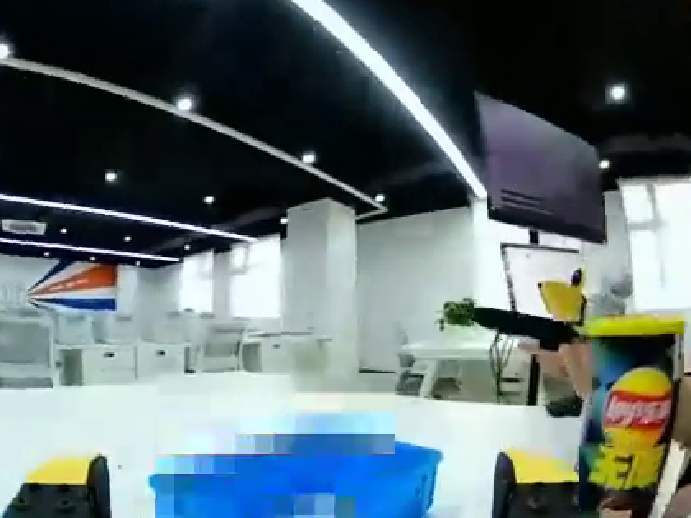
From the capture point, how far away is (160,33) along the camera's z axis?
6.044 feet

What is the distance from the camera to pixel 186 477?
227 mm

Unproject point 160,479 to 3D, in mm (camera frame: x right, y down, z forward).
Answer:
(-146, 177, 209)

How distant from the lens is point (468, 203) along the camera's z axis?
5.043 metres

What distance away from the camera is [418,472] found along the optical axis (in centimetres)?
25.1

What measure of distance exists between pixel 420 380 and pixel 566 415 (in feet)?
6.591

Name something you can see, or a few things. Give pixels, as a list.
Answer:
- chip can [627,420]

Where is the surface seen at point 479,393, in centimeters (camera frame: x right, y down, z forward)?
(111.1, 104.9, 250.9)

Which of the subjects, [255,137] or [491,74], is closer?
[491,74]

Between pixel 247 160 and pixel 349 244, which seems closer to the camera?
pixel 247 160

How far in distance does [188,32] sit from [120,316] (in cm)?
210.6

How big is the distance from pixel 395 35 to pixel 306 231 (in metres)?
3.194

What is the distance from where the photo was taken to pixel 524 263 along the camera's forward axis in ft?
3.063

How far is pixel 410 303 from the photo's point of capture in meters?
5.023

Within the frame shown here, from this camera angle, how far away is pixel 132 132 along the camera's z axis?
2946mm

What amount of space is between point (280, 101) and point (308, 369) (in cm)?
297.9

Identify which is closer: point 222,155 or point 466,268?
point 222,155

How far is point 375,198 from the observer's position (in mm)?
4986
